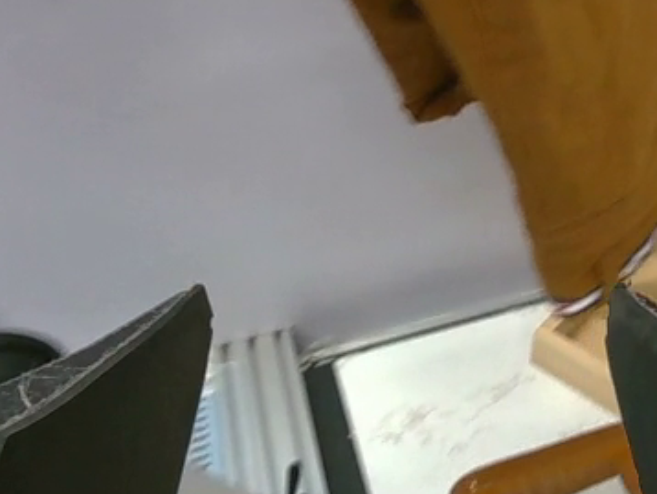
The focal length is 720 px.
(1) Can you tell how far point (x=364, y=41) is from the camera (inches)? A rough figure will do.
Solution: From the viewpoint of this photo, point (x=364, y=41) is 24 inches away.
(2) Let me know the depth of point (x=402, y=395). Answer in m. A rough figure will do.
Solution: Along the camera's viewing axis, point (x=402, y=395) is 0.75 metres out.
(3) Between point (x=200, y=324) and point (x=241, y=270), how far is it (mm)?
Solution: A straight line from point (x=241, y=270) to point (x=200, y=324) would be 598 millimetres long.
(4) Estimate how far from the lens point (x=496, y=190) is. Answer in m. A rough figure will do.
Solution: Point (x=496, y=190) has a depth from the camera of 0.74 metres.
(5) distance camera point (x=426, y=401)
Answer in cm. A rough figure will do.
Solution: Measured from the camera, point (x=426, y=401) is 74 centimetres away.
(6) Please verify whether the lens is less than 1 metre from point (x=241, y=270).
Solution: Yes.
